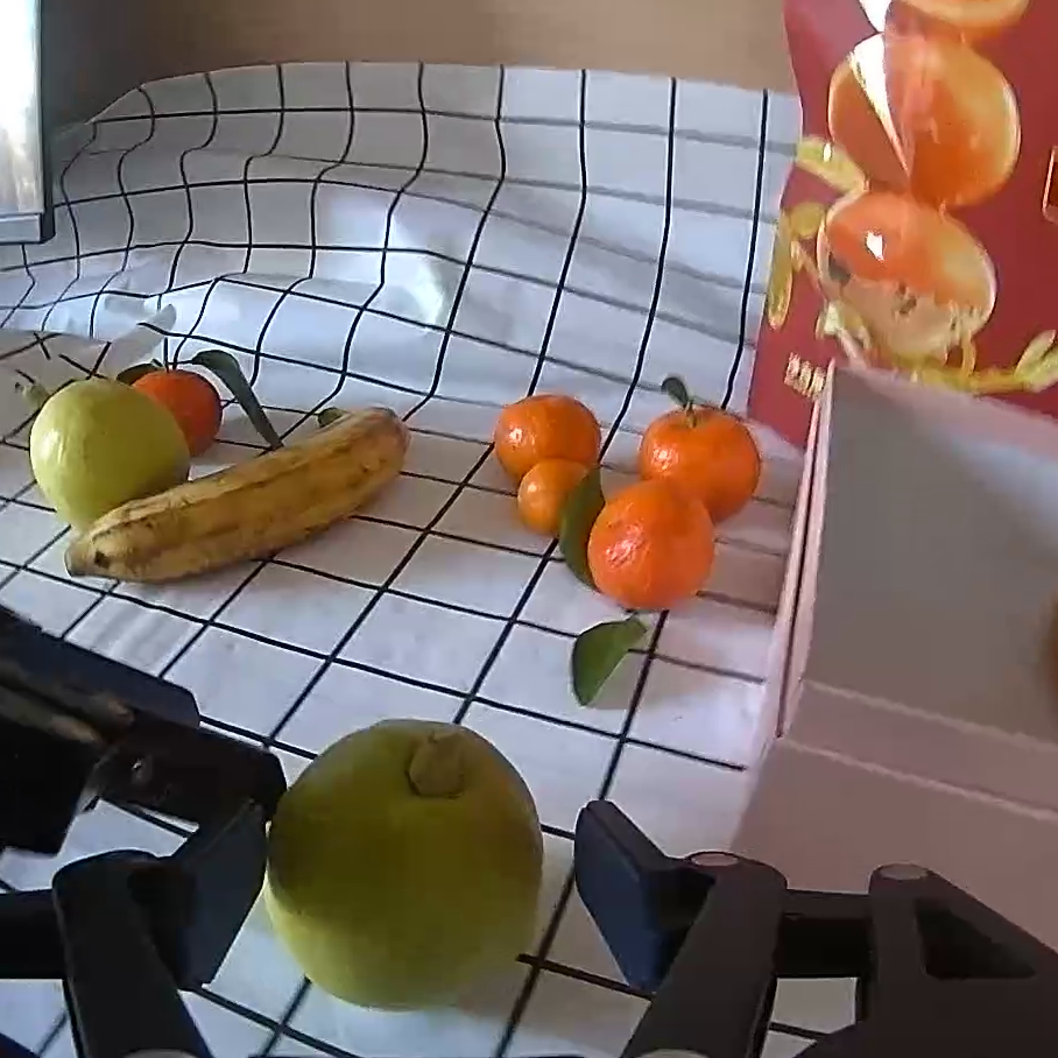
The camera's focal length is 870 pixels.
hey, quick one: if someone slid the orange located at (649, 544) over to the pink box located at (915, 718), would it be getting closer to the camera or farther from it?
[A] closer [B] farther
[A]

Which way should someone move the pink box located at (915, 718) so it appears centred left-to-right in the photo, with the camera unchanged?
[A] left [B] right
[A]

To sit in the horizontal centre of the image, should the banana located at (241, 513) move right or left?
[A] right [B] left
[A]

Across the image, toward the green pear located at (403, 881), which way does the orange located at (649, 544) need to go? Left or right?
[A] right [B] left
[B]

To reach the pink box located at (915, 718), which vertical direction in the picture must the orange located at (649, 544) travel?
[A] down [B] up
[A]

Okay, so there's the pink box located at (915, 718). Is the banana located at (241, 513) closer to the camera than that, or farther?
[A] closer [B] farther
[B]

